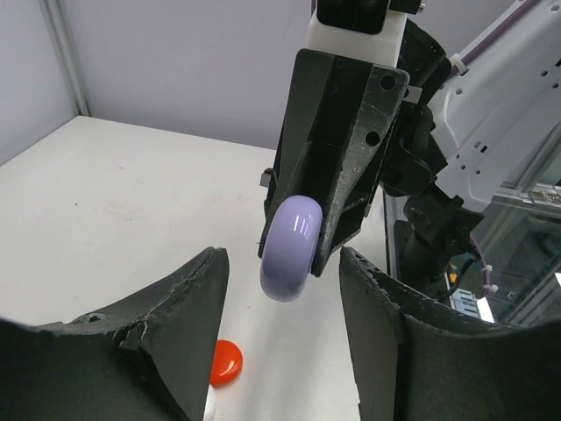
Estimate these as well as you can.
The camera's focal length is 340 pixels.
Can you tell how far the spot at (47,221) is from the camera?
21 inches
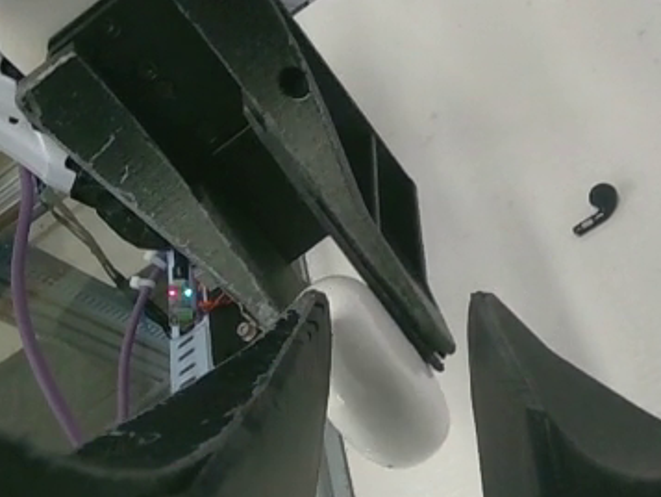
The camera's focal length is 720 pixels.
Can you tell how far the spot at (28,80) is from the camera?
8 inches
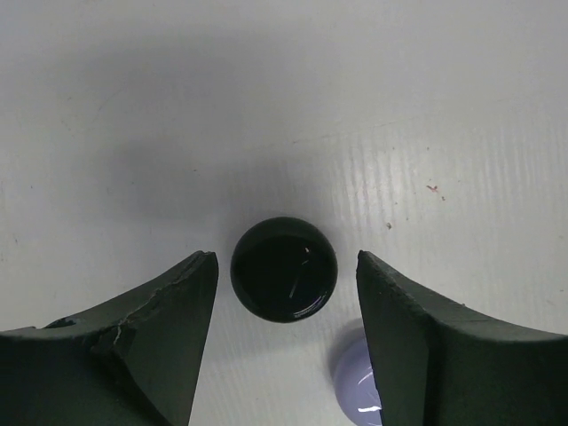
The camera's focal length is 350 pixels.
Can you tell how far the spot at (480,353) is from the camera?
2 inches
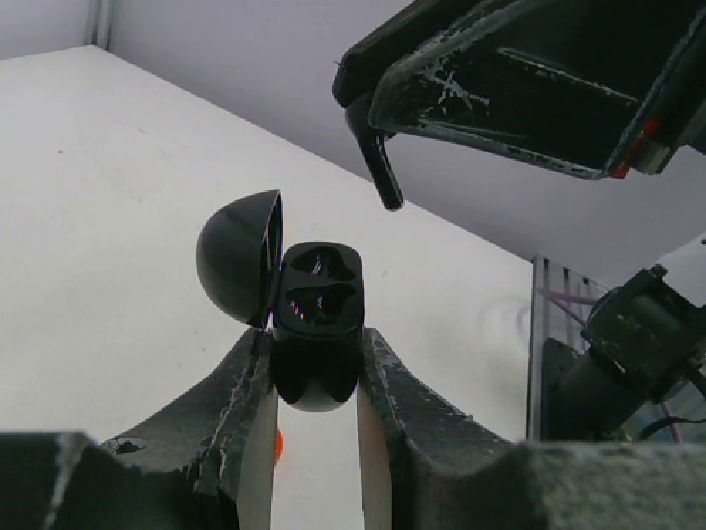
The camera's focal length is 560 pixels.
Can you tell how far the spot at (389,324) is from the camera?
21 inches
